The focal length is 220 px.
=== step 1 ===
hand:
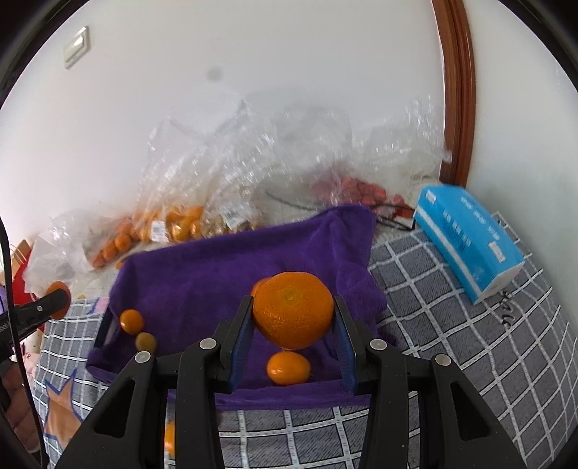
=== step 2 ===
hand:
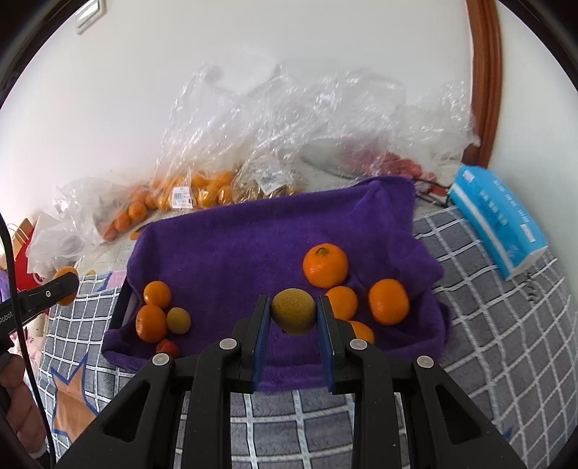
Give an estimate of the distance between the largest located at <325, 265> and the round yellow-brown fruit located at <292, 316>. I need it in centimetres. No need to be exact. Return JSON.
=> {"estimate_cm": 10}
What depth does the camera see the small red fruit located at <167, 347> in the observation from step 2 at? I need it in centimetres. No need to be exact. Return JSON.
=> {"estimate_cm": 17}
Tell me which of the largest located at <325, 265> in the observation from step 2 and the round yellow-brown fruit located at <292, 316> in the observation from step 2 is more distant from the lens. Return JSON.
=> {"estimate": "largest"}
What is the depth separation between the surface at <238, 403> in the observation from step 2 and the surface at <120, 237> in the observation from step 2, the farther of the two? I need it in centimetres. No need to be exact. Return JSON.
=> {"estimate_cm": 18}
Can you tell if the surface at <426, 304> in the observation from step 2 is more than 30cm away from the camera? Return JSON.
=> {"estimate": false}
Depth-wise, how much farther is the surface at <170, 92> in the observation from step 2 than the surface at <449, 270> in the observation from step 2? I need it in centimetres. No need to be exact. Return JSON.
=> {"estimate_cm": 8}
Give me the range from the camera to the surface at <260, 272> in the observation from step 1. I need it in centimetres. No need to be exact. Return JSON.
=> {"estimate_cm": 27}
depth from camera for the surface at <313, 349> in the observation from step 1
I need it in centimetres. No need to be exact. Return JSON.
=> {"estimate_cm": 19}
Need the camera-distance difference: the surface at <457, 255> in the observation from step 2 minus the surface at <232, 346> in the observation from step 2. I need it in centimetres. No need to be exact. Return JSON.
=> {"estimate_cm": 13}
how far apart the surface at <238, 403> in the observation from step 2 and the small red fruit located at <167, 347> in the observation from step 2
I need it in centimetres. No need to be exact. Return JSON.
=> {"estimate_cm": 8}
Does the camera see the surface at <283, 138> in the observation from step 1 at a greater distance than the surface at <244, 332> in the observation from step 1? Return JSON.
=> {"estimate": true}
